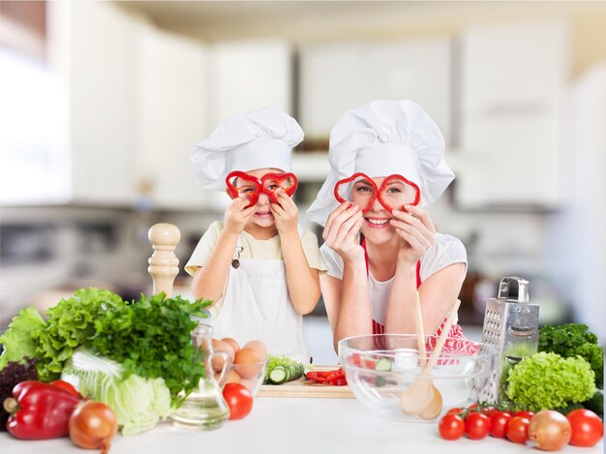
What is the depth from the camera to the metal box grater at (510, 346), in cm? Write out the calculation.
Edge pixels: (505, 276), (499, 403)
True size across the view ≈ 18.5 cm
Apparent size = √((505 − 499)² + (403 − 276)²) = 127 px
Focal length ≈ 630 px
Distance from the camera = focal length × true size / apparent size = 630 × 18.5 / 127 = 91.8 cm
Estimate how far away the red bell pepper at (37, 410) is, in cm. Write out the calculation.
Edge pixels: (3, 401), (80, 401)
True size across the view ≈ 9.6 cm
Apparent size = 80 − 3 = 77 px
Distance from the camera = focal length × true size / apparent size = 630 × 9.6 / 77 = 78.5 cm
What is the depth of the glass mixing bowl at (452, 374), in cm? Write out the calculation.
Edge pixels: (338, 354), (496, 354)
True size across the view ≈ 22.0 cm
Apparent size = 496 − 338 = 158 px
Distance from the camera = focal length × true size / apparent size = 630 × 22.0 / 158 = 87.7 cm
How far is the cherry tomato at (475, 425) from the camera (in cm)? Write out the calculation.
Edge pixels: (477, 411), (477, 440)
True size across the view ≈ 3.6 cm
Apparent size = 440 − 411 = 29 px
Distance from the camera = focal length × true size / apparent size = 630 × 3.6 / 29 = 78.2 cm
